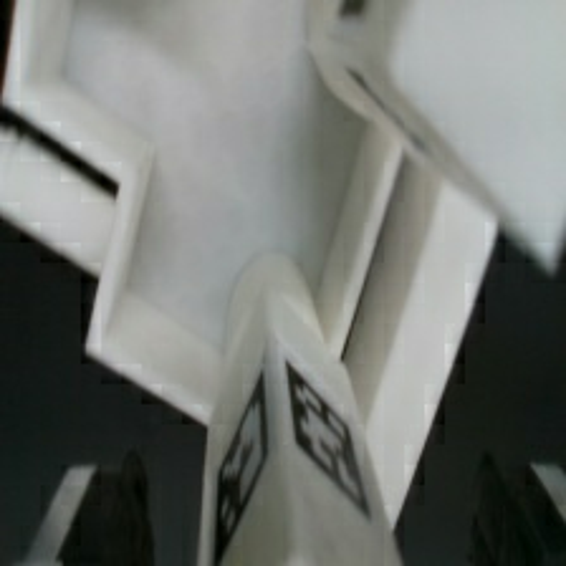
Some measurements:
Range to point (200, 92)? ~0.135 metres
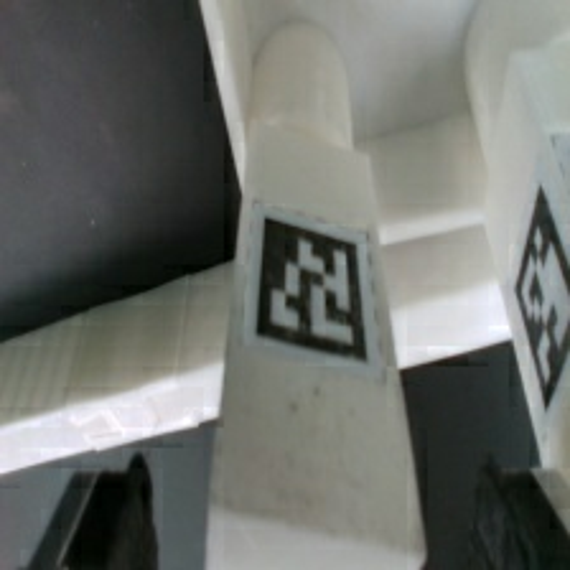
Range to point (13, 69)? ~0.135 metres
